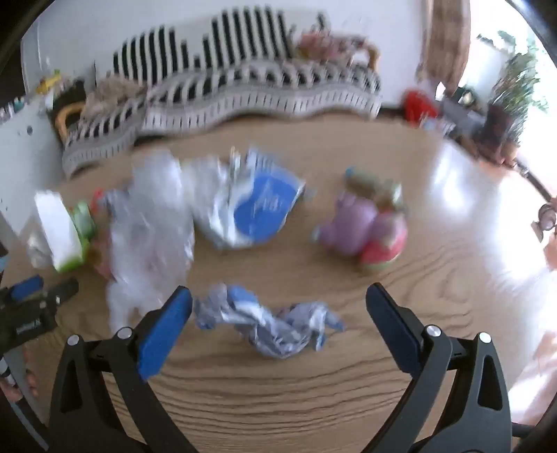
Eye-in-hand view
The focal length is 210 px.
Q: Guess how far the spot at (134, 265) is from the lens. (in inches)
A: 5.9 in
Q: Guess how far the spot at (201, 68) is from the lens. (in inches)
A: 37.1 in
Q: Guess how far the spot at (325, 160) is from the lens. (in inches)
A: 11.4 in
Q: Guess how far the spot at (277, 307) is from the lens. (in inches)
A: 6.1 in
